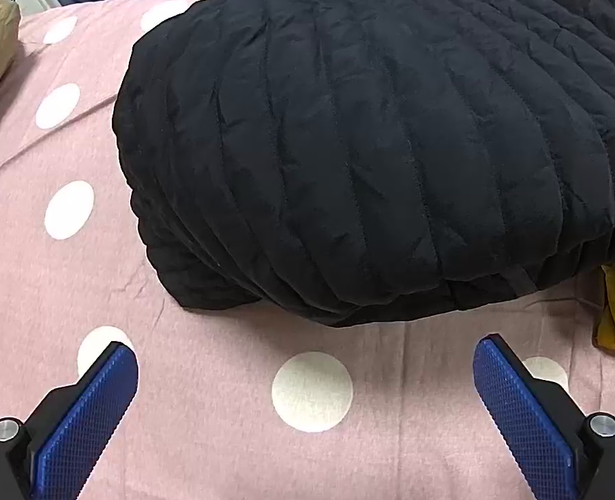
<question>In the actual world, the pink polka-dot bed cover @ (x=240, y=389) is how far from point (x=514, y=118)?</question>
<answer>31.1 cm</answer>
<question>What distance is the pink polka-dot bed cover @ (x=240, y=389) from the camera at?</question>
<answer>36.3 cm</answer>
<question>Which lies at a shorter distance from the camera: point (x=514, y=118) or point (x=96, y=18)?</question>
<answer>Point (x=514, y=118)</answer>
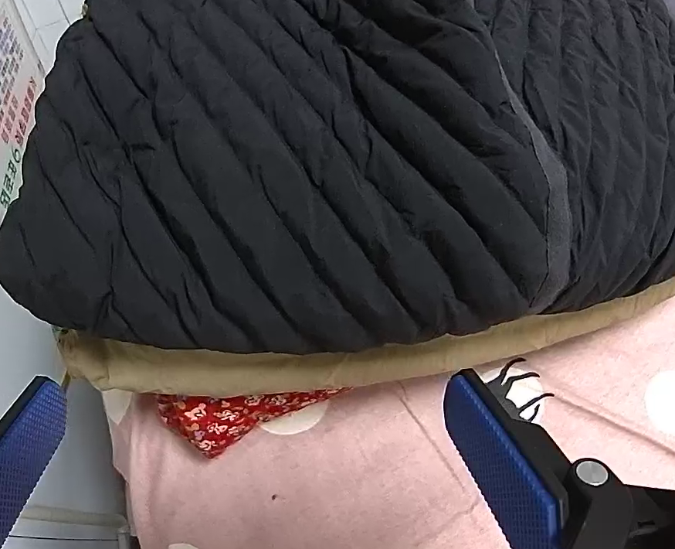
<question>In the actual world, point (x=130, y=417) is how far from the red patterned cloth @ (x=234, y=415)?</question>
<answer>12.7 cm</answer>
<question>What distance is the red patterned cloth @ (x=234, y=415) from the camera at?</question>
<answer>31.4 cm</answer>
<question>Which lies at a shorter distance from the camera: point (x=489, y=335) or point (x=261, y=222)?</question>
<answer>Point (x=261, y=222)</answer>
